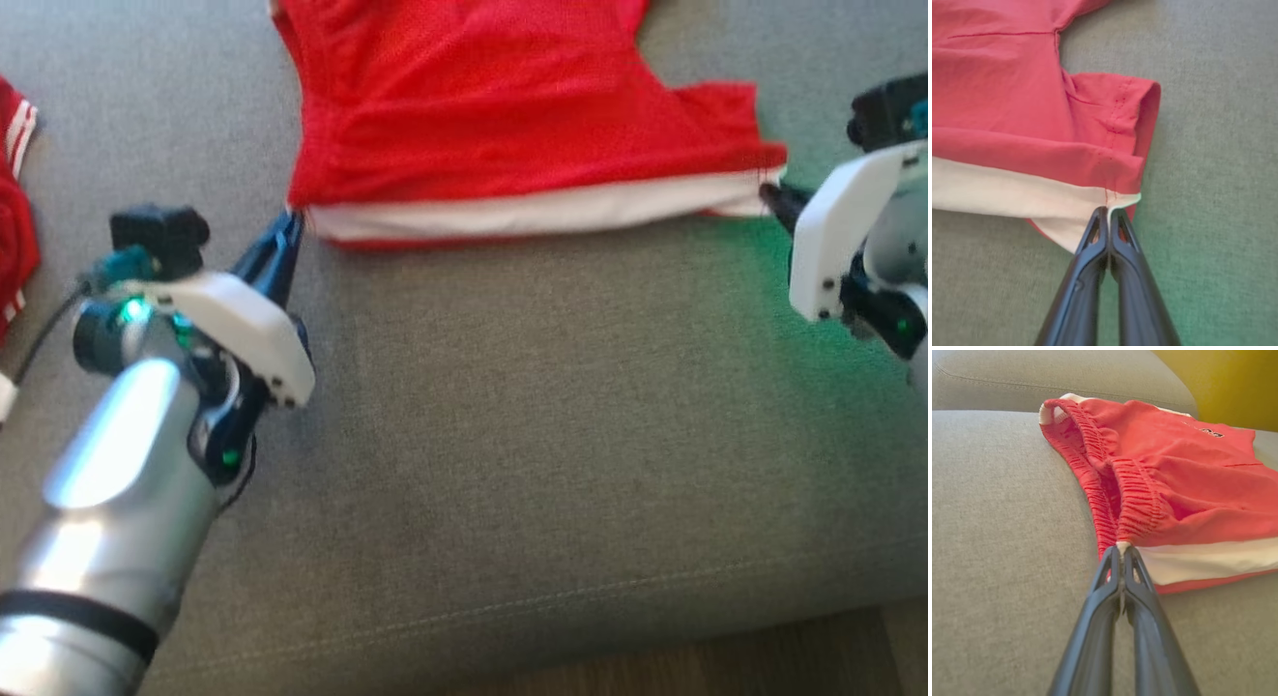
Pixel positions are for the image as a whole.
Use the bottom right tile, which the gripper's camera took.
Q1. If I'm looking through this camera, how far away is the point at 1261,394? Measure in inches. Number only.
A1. 20.5

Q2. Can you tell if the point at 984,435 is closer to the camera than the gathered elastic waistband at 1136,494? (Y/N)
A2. N

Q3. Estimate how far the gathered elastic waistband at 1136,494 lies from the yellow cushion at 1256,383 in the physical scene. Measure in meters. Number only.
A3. 0.577

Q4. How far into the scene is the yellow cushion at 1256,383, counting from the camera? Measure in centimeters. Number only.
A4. 49.9

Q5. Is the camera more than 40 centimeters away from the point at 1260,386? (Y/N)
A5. Y

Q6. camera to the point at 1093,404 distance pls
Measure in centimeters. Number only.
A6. 22.1

